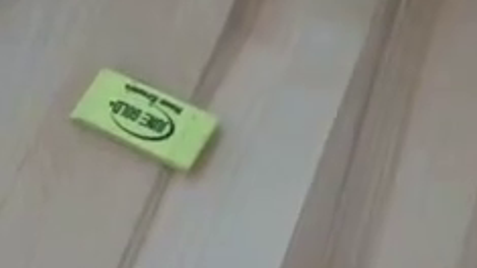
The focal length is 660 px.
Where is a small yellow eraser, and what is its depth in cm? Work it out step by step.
Location: (124, 108)
Endpoints: (132, 145), (158, 92)
Apparent size = sqrt((158 - 132)^2 + (145 - 92)^2) = 59 px
True size ≈ 1.9 cm
Depth = focal length * true size / apparent size = 660 * 1.9 / 59 = 21.3 cm
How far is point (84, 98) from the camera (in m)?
0.22
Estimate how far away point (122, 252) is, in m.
0.20
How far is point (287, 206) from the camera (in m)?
0.20
